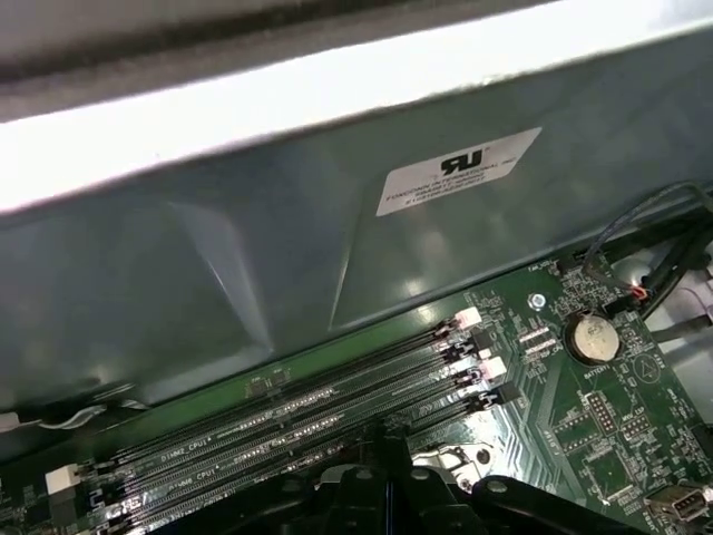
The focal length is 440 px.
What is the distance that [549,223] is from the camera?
0.150m

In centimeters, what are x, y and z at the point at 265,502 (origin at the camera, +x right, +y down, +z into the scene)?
(-2.0, 5.1, 9.9)

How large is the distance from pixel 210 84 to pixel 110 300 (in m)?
0.057

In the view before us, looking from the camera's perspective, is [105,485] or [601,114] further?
[105,485]

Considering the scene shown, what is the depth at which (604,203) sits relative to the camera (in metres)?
0.152

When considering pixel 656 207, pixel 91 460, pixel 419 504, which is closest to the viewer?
pixel 419 504

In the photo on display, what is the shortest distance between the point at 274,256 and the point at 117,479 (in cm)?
12.1

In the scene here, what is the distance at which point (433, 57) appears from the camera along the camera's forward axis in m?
0.037

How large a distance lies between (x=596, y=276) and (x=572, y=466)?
0.084 m

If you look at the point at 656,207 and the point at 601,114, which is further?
the point at 656,207

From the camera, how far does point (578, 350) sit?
0.184 m

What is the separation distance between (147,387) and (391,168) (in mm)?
126

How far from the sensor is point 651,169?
133 mm

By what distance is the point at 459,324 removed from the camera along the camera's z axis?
0.171 m

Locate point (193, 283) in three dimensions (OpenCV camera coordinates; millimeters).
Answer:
(-31, 2, 84)

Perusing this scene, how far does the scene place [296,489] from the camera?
0.104m

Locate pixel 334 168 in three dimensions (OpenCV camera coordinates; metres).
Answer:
(-0.003, -0.015, 0.063)

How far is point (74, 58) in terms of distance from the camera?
0.106 feet

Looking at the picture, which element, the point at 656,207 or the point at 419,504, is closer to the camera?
the point at 419,504

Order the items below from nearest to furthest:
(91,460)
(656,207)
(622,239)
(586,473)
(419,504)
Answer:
(419,504) → (91,460) → (586,473) → (656,207) → (622,239)

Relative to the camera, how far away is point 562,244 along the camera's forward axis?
19.5cm

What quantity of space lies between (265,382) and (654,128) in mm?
146

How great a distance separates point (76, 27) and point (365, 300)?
0.122 m
